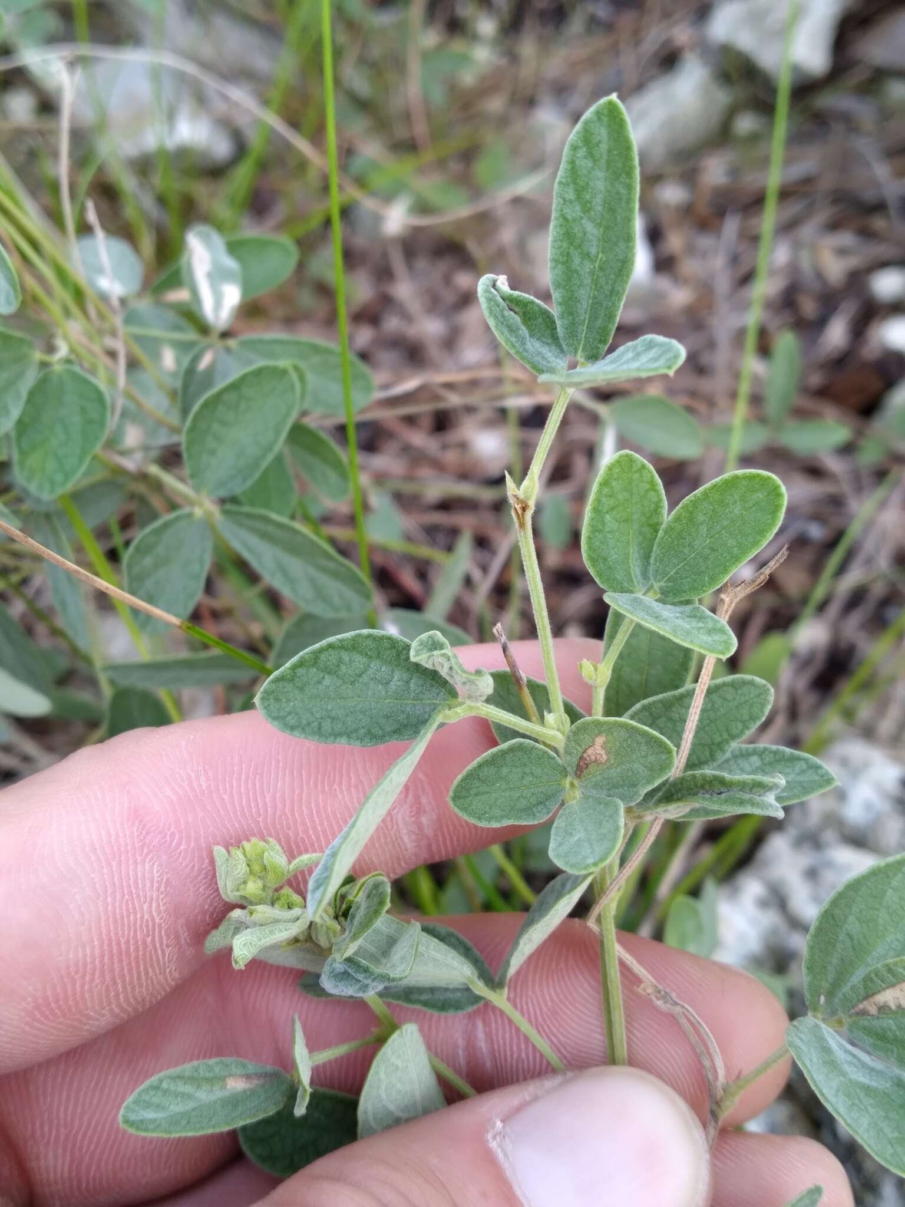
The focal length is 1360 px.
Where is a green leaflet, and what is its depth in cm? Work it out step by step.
Pixel: (594, 230)
Opposite edges: (582, 360), (608, 96)
Apparent size = sqrt((608 - 582)^2 + (360 - 96)^2) = 265 px
Physical size ≈ 2.3 cm
Depth = focal length * physical size / apparent size = 1360 * 2.3 / 265 = 11.8 cm
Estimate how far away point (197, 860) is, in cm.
15.5
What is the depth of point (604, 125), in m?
0.115
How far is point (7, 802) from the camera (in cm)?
15.1
